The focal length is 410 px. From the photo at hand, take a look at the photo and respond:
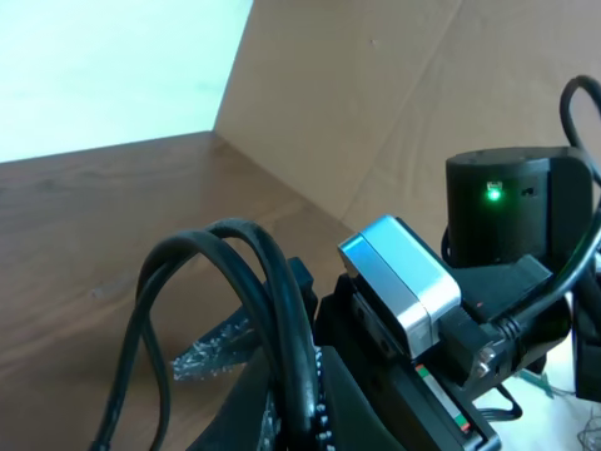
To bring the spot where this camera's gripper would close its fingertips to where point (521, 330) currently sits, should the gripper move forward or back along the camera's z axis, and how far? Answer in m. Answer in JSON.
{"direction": "forward", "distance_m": 0.034}

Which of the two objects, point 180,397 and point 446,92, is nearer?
point 180,397

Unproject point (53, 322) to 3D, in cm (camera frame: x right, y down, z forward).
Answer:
(-29.0, 11.4, 47.1)

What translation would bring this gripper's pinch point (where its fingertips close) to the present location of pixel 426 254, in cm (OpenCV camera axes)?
(4.4, -2.4, 4.2)

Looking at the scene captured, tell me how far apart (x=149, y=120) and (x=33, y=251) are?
16.31 inches

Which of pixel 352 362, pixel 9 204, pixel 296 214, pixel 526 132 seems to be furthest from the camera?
pixel 296 214

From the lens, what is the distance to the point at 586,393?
19.5 cm

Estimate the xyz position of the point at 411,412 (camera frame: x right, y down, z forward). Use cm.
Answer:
(4.5, 7.7, 16.6)

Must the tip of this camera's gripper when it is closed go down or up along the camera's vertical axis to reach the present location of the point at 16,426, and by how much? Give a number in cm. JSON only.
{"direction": "down", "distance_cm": 15.5}

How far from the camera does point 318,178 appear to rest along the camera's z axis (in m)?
0.940

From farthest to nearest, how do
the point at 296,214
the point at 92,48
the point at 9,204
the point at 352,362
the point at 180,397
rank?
the point at 296,214 > the point at 92,48 > the point at 9,204 > the point at 180,397 > the point at 352,362

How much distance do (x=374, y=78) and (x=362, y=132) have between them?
10.9cm

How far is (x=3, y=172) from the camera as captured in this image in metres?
0.636

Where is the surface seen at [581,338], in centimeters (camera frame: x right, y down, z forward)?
(14.1, 5.7, 20.2)

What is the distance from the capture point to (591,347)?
0.637ft

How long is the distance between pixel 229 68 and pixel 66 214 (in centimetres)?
53.9

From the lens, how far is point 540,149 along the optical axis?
22.2 cm

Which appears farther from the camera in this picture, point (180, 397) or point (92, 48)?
point (92, 48)

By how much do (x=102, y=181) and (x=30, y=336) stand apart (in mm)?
342

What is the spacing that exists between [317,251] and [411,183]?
0.787ft

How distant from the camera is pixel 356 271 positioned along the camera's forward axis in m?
0.147

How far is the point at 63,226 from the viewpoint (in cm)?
59.5

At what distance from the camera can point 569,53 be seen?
2.151ft

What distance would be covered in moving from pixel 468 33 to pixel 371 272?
2.392 ft

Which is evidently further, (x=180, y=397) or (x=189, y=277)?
(x=189, y=277)

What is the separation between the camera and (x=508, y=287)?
0.443 ft

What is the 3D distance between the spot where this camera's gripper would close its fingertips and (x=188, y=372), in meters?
0.120
